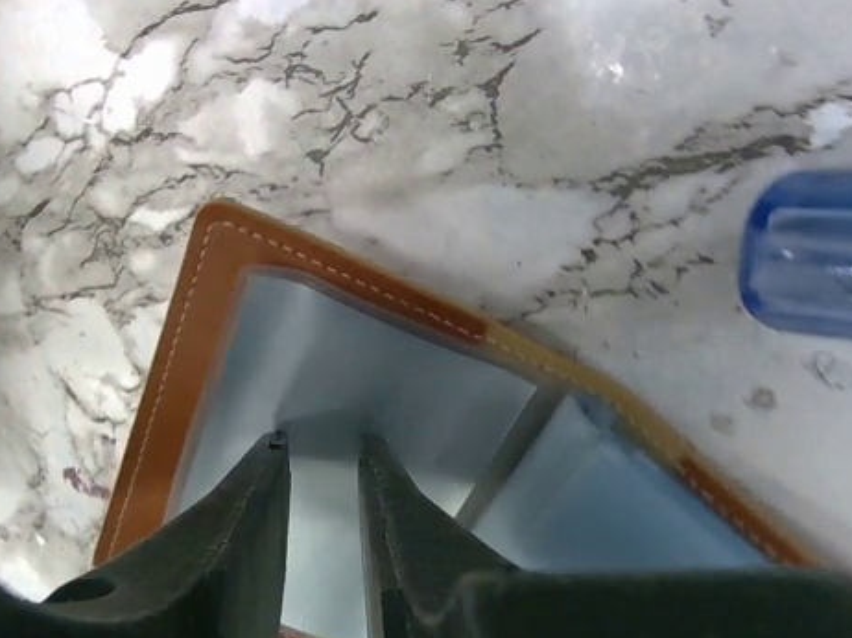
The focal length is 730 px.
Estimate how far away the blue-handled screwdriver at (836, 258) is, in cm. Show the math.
Real size ≈ 2.3 cm
Endpoints: (836, 170), (836, 336)
Size in the image = 336 - 170 = 166 px
Depth = focal length * real size / size in the image = 730 * 2.3 / 166 = 10.1 cm
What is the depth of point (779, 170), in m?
0.110
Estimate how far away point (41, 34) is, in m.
0.192
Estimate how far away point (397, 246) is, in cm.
15.2
